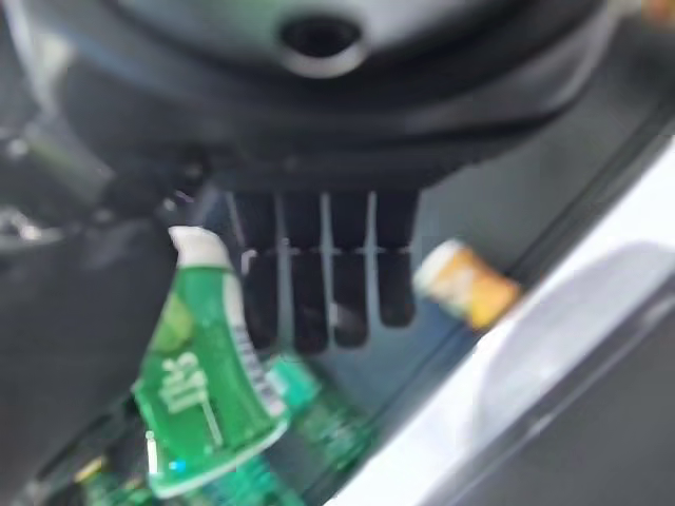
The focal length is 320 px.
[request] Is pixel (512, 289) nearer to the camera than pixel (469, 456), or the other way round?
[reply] pixel (469, 456)
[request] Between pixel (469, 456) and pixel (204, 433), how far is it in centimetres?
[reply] 12.2 cm
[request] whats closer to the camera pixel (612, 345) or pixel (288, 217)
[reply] pixel (288, 217)
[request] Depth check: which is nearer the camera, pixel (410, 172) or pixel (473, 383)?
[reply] pixel (410, 172)
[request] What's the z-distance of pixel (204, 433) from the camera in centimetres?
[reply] 10.0 cm
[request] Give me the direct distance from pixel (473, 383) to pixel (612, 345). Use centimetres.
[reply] 6.0 cm
